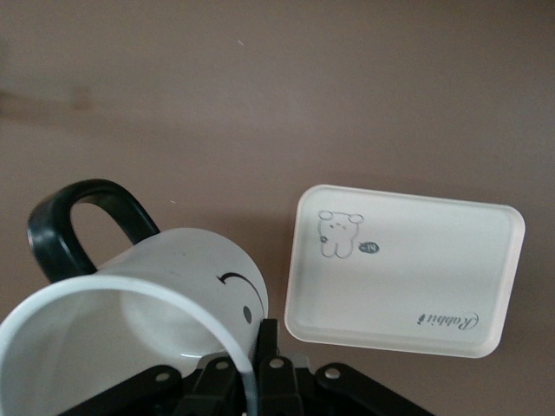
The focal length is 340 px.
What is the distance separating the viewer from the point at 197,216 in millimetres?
451

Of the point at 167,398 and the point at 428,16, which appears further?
the point at 428,16

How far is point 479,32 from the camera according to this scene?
0.418 m

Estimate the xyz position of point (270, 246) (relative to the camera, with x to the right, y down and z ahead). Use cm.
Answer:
(-1.2, 4.7, 45.8)

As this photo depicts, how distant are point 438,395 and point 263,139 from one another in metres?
0.451

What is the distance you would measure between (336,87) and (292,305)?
0.971 ft

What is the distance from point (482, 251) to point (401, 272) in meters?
0.115

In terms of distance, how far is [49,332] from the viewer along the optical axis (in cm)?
13.5

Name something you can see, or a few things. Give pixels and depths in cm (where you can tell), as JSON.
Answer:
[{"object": "cream tray", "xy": [408, 269], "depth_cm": 46.2}, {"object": "white cup", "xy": [146, 295]}]

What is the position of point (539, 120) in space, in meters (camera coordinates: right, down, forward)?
(0.339, -0.119, 0.435)

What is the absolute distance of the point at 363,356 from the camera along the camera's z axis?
0.482m

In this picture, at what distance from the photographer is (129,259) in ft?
0.406

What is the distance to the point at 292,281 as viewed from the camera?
1.512ft

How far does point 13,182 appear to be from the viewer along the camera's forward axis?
44.3 centimetres

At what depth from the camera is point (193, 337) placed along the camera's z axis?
195 mm

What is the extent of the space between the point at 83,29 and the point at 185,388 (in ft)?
1.538

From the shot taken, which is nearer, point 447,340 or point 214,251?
point 214,251

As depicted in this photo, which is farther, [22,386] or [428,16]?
[428,16]
